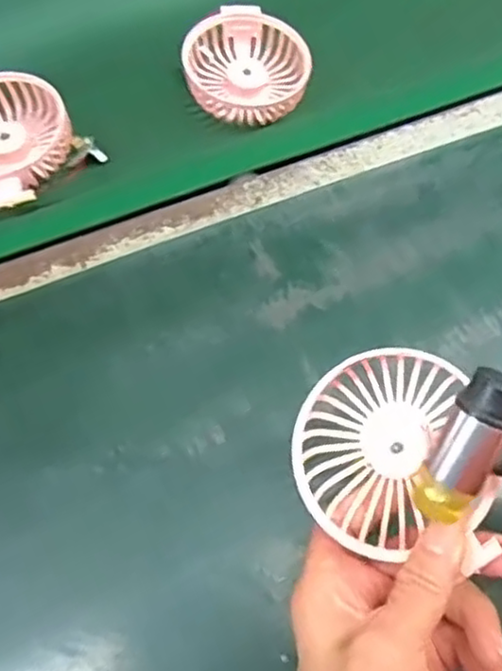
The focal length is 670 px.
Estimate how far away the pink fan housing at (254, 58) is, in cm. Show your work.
Edges: (181, 65), (312, 65)
True span ≈ 9.8 cm
Span in pixels = 312 - 181 = 131 px
Depth = focal length · true span / span in pixels = 670 · 9.8 / 131 = 50.1 cm
